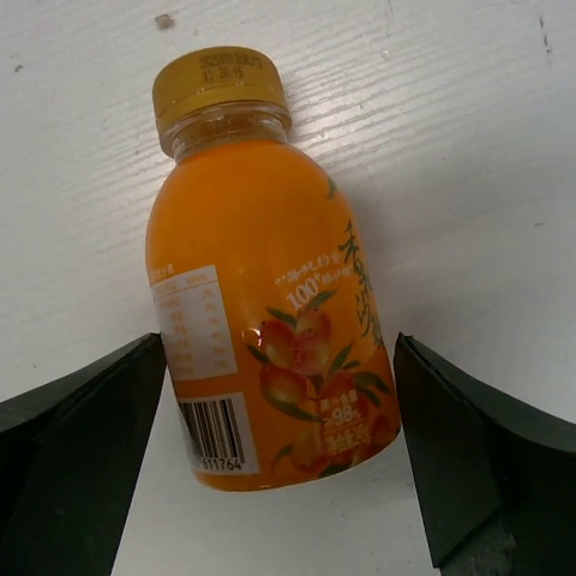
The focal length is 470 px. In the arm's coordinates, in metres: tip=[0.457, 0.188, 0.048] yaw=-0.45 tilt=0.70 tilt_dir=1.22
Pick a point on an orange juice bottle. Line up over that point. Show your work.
Orange juice bottle: pixel (279, 363)
Spot straight below the gripper: (279, 347)
Gap right in the image ≈ 0.005 m
Gap up in the image ≈ 0.009 m (measured in the arm's xy plane; from this camera angle, the point appears below the landing spot)
Image right, in the arm's axes = (cos(yaw), sin(yaw)) = (cos(-0.45), sin(-0.45)) = (0.900, -0.435)
Image up, in the arm's axes = (-sin(yaw), cos(yaw)) = (0.435, 0.900)
Move = gap right × image right + gap up × image up = 0.005 × (0.900, -0.435) + 0.009 × (0.435, 0.900) = (0.008, 0.006) m
Goal = tip + move = (0.457, 0.188) + (0.008, 0.006) = (0.465, 0.194) m
Distance to move = √(0.008² + 0.006²) = 0.010 m
Lined up already (within 0.02 m)? 0.010 < 0.02, so yes
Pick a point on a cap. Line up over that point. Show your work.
Cap: pixel (222, 75)
Spot straight below the gripper: (279, 347)
Gap right in the image ≈ -0.012 m
Gap up in the image ≈ 0.078 m
Image right, in the arm's axes = (cos(yaw), sin(yaw)) = (cos(-0.45), sin(-0.45)) = (0.900, -0.435)
Image up, in the arm's axes = (-sin(yaw), cos(yaw)) = (0.435, 0.900)
Move = gap right × image right + gap up × image up = -0.012 × (0.900, -0.435) + 0.078 × (0.435, 0.900) = (0.023, 0.075) m
Goal = tip + move = (0.457, 0.188) + (0.023, 0.075) = (0.480, 0.263) m
Distance to move = √(0.023² + 0.075²) = 0.078 m
Lined up already (within 0.02 m)? 0.078 ≥ 0.02, so no
